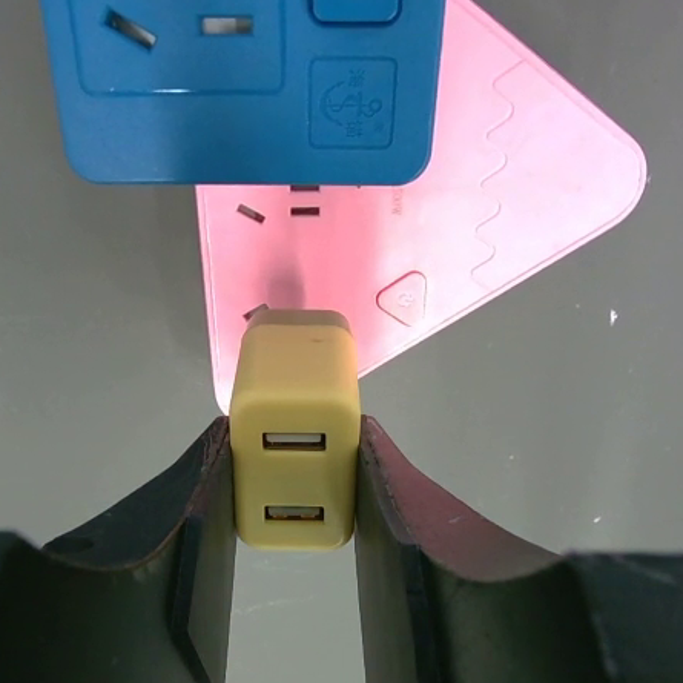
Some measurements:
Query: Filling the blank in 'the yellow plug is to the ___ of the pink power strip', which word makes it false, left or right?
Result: right
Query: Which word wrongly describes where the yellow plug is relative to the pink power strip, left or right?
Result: right
